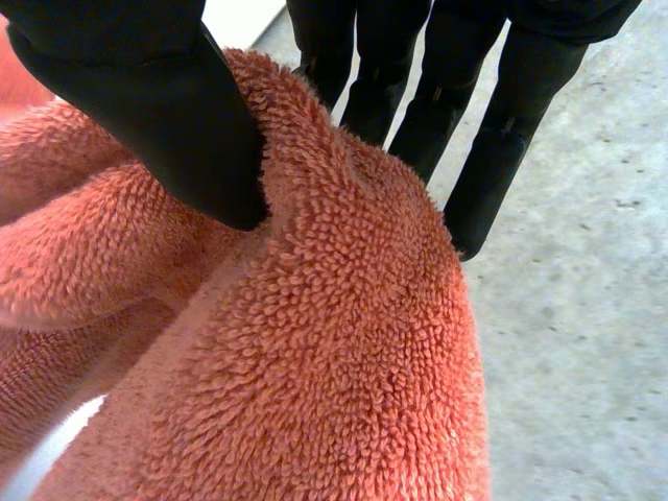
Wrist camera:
pixel (x=636, y=111) distance to camera = 53 centimeters
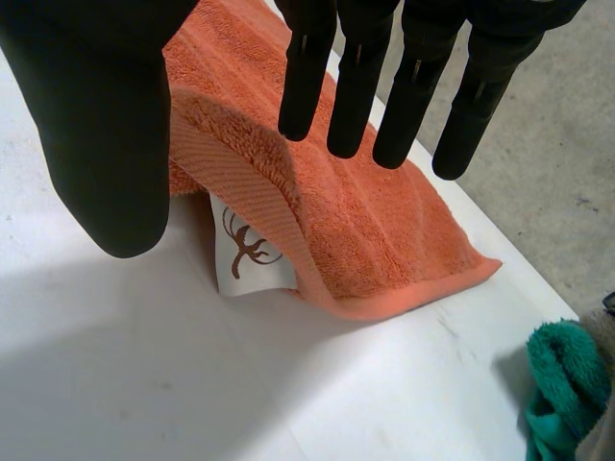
pixel (x=477, y=273) distance to camera = 33 centimeters
